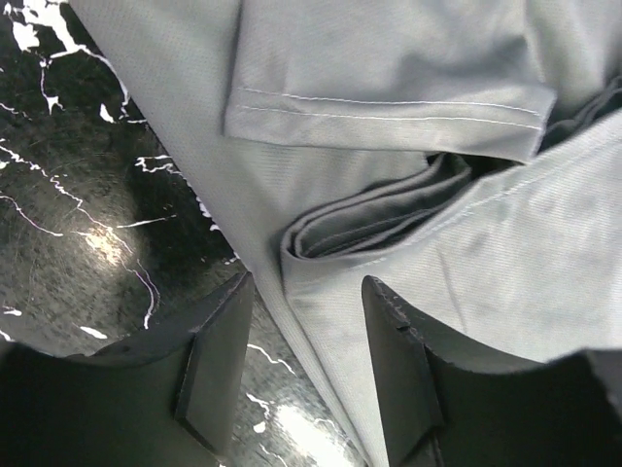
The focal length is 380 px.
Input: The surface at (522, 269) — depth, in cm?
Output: 20.3 cm
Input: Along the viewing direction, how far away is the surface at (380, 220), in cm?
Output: 17.3 cm
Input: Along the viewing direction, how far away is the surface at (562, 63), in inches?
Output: 7.2 in
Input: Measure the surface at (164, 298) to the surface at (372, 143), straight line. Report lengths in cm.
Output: 10.5 cm
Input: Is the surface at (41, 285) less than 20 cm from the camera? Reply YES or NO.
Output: YES
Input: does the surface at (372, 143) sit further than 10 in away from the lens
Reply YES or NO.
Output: NO
